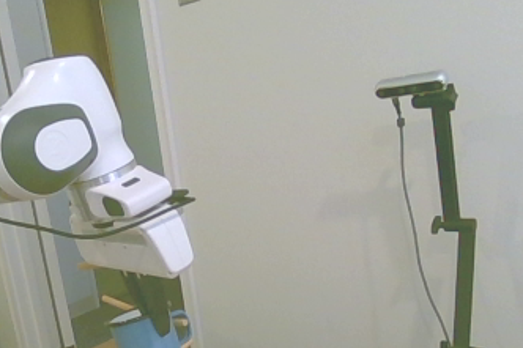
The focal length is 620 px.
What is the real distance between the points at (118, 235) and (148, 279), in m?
0.066
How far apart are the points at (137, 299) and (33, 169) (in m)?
0.245
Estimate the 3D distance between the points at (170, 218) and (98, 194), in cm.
8.3
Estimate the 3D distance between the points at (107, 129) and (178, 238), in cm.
14.1
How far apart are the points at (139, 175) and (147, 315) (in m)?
0.186
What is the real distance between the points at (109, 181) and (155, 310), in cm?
17.9
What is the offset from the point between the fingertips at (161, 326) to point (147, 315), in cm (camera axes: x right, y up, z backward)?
-1.7, 1.5, 1.4
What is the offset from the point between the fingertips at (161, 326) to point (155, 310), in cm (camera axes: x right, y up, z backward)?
-0.6, 2.2, 2.5
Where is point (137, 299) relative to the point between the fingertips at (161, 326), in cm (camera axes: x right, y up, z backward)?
-2.8, 3.5, 1.6
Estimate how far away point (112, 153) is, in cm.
68.7
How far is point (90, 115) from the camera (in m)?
0.662
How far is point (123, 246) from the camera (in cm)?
73.0
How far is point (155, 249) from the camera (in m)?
0.673
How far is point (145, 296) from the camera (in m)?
0.767
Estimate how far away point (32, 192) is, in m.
0.613
